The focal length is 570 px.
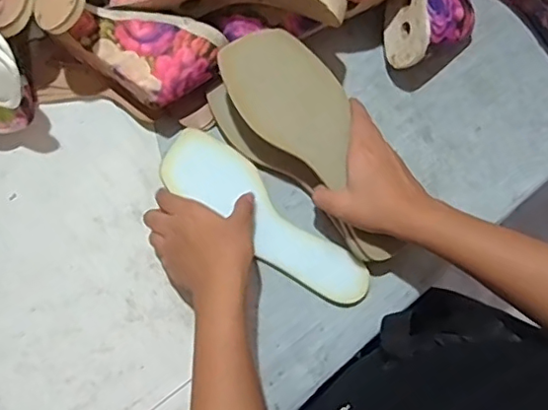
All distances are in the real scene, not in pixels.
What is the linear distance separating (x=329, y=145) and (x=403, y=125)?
0.108 m

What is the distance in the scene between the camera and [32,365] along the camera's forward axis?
54.9 centimetres

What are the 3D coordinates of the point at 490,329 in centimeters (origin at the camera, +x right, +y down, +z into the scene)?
(17.0, 9.8, 44.9)

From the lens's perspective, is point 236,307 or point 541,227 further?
point 541,227

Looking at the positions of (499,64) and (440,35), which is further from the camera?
(499,64)

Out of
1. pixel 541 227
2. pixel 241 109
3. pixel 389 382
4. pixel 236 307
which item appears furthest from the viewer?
pixel 541 227

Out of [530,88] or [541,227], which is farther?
[541,227]

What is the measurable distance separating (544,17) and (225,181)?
1.204ft

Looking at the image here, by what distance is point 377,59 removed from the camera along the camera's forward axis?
23.87 inches

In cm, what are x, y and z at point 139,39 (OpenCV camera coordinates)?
(-12.6, -15.5, 53.8)

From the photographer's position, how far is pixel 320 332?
1.820 feet

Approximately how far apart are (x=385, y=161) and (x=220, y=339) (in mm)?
209

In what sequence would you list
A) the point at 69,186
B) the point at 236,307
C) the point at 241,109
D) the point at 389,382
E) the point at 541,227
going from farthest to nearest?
1. the point at 541,227
2. the point at 69,186
3. the point at 241,109
4. the point at 236,307
5. the point at 389,382

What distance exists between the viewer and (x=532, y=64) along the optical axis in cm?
61.3

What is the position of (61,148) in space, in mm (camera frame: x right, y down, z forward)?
(-217, -58, 587)

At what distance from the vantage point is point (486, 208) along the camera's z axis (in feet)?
1.894

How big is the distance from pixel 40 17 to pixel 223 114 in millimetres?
186

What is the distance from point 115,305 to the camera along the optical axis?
0.558m

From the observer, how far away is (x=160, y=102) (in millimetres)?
540

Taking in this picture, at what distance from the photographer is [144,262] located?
56.9cm

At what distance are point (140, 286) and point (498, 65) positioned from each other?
439 millimetres

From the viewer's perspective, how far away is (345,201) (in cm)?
50.1

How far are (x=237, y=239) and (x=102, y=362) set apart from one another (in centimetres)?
19.2
